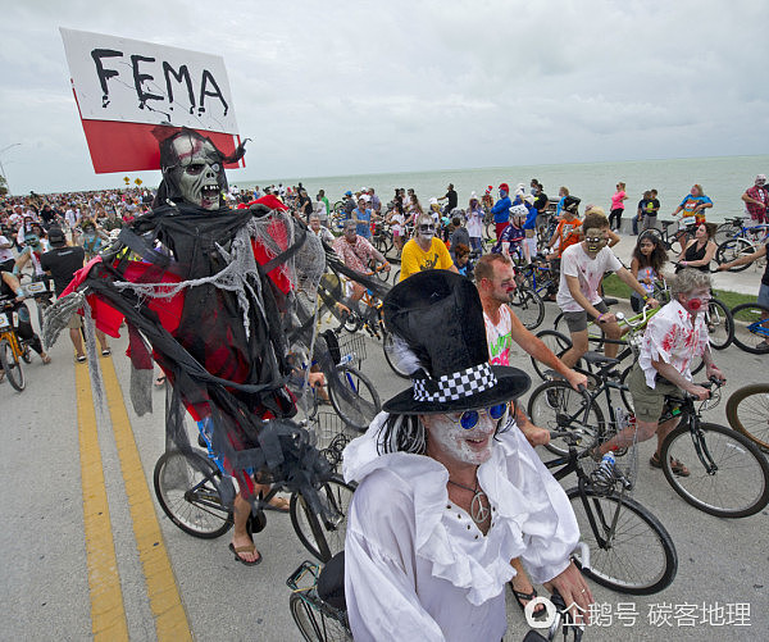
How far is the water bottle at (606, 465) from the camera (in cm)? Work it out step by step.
Opposite edges: (612, 451), (602, 482)
True size ≈ 20.1 cm
Size in the image = √((612 - 602)² + (482 - 451)²) = 33 px
Focal length ≈ 430 px
Depth = focal length × true size / size in the image = 430 × 20.1 / 33 = 261.9 cm
